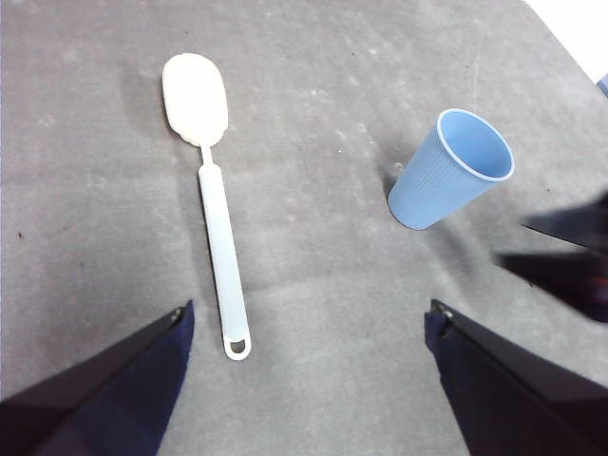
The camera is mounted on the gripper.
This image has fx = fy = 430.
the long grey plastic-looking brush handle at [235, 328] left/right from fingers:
left by 6 cm
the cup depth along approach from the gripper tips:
27 cm
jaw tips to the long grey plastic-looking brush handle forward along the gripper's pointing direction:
15 cm
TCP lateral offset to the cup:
right by 13 cm
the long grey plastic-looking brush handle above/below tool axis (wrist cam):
down by 11 cm
